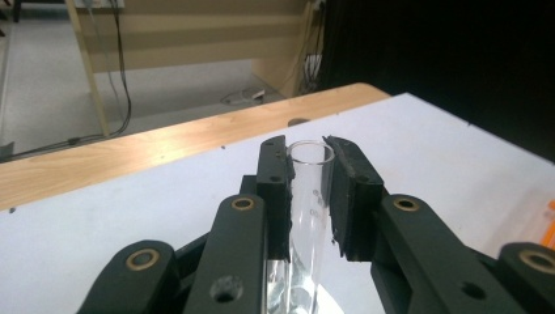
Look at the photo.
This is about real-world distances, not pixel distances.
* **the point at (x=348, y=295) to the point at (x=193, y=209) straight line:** 0.152 m
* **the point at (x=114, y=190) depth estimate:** 0.272 m
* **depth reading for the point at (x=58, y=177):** 0.301 m
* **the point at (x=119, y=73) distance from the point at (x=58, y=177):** 1.181 m
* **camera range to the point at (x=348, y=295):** 0.216 m
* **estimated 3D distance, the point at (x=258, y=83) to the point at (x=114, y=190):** 1.955 m
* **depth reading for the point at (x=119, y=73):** 1.298 m
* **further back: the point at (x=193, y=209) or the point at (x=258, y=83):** the point at (x=258, y=83)
